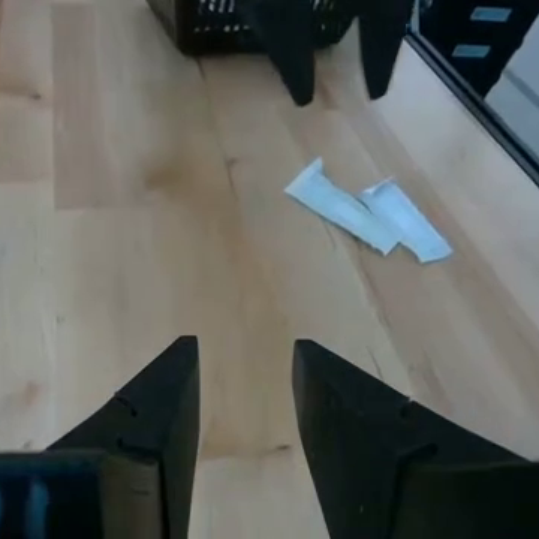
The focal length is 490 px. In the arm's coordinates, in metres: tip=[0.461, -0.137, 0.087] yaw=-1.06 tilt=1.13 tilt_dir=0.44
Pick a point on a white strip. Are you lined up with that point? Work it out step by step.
White strip: at (313, 189)
Spot straight below the gripper: (209, 477)
Offset right in the image ≈ 0.054 m
Offset up in the image ≈ 0.145 m
Image right, in the arm's axes = (cos(yaw), sin(yaw)) = (cos(-1.06), sin(-1.06)) = (0.489, -0.872)
Image up, in the arm's axes = (-sin(yaw), cos(yaw)) = (0.872, 0.489)
Move = offset right × image right + offset up × image up = 0.054 × (0.489, -0.872) + 0.145 × (0.872, 0.489) = (0.153, 0.024) m
Goal = tip + move = (0.461, -0.137) + (0.153, 0.024) = (0.614, -0.113) m
Distance to move = √(0.153² + 0.024²) = 0.155 m
Lined up (within 0.02 m)? 0.155 ≥ 0.02, so no
